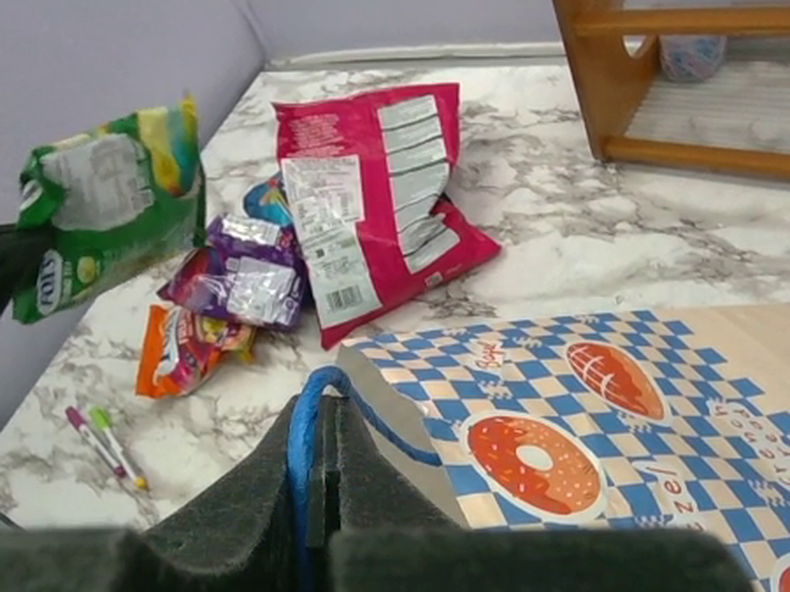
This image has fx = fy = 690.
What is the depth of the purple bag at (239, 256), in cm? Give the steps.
True size: about 10.5 cm
Endpoints: (226, 318), (248, 218)
Size in the image = sqrt((248 - 226)^2 + (318 - 218)^2) = 102 px
Depth = focal length * true size / size in the image = 690 * 10.5 / 102 = 71.0 cm
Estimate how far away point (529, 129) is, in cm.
73.0
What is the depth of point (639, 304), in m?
0.560
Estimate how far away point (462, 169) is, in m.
0.741
